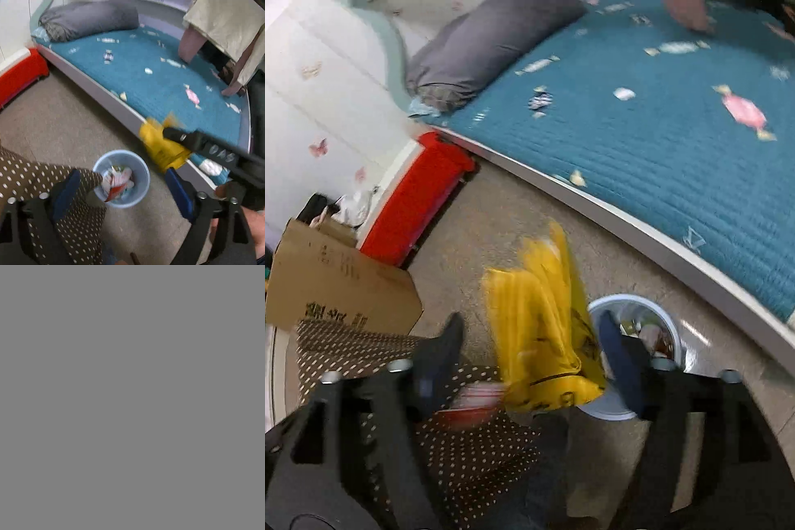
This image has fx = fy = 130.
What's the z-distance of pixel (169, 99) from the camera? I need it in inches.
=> 20.1
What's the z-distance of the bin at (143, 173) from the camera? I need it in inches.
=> 22.4
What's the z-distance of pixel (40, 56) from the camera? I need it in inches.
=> 30.7
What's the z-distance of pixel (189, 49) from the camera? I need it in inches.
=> 23.9
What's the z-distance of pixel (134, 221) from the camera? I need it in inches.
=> 24.8
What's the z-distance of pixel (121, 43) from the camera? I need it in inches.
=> 28.9
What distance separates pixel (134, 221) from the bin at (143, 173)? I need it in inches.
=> 14.1
